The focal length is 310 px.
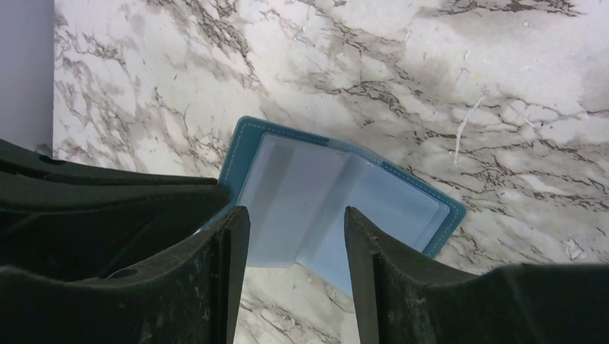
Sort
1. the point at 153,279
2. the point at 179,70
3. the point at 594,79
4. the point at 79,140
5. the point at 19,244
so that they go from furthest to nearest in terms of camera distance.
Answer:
the point at 79,140 > the point at 179,70 > the point at 594,79 > the point at 19,244 > the point at 153,279

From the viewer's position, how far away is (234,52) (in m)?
0.26

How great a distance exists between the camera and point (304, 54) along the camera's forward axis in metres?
0.23

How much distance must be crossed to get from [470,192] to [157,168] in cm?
31.5

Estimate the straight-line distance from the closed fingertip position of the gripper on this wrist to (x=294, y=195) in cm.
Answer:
4.4

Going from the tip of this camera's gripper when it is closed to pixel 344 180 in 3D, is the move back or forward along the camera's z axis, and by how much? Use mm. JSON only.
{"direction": "forward", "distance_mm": 61}

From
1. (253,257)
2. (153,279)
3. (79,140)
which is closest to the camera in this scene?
(153,279)

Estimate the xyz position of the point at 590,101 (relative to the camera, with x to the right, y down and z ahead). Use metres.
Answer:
(0.135, -0.035, 0.146)

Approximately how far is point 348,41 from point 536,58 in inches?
4.17

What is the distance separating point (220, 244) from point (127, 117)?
1.107 ft

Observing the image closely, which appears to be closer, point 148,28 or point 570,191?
point 570,191

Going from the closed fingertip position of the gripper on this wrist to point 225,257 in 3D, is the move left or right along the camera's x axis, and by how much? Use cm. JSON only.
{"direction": "left", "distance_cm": 2.2}

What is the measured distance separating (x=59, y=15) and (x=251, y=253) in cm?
45.0

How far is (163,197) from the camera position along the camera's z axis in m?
0.15

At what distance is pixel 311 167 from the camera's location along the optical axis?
18.6 centimetres

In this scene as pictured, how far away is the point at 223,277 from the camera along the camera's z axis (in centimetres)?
10.4

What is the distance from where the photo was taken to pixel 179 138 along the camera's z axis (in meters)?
0.32

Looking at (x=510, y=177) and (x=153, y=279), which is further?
(x=510, y=177)

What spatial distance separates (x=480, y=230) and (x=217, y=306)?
156mm

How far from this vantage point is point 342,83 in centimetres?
21.3

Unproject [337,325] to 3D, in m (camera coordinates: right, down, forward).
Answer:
(0.025, 0.123, 0.251)

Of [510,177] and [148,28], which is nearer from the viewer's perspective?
[510,177]

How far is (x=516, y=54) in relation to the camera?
159 millimetres

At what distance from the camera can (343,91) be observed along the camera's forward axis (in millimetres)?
214

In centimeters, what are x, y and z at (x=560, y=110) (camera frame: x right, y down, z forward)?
(12.7, -3.1, 15.3)

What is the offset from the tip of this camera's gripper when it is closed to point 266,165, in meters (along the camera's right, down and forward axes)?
(-0.017, -0.024, 0.023)

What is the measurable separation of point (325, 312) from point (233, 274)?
0.545 feet
